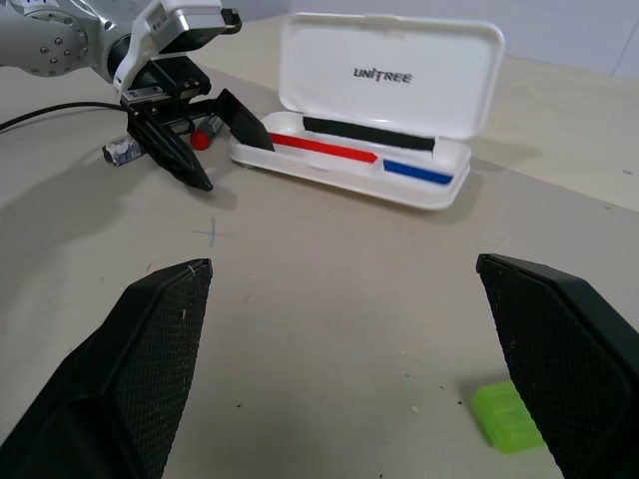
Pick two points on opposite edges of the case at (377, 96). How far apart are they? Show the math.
True size ≈ 20.3 cm
Edges: (281, 72), (483, 123)
Size in the image = √((483 − 281)² + (123 − 72)²) = 208 px
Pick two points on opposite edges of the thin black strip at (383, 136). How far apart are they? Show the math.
True size ≈ 13.4 cm
Edges: (304, 122), (434, 145)
Size in the image = √((434 − 304)² + (145 − 122)²) = 132 px
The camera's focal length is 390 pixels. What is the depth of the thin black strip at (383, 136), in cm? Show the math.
Distance from the camera = focal length × true size / size in the image = 390 × 13.4 / 132 = 39.6 cm
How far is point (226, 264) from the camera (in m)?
0.25
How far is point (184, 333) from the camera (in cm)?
8.2
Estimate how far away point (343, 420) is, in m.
0.17
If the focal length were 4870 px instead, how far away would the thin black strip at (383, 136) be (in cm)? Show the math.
Distance from the camera = focal length × true size / size in the image = 4870 × 13.4 / 132 = 494.4 cm
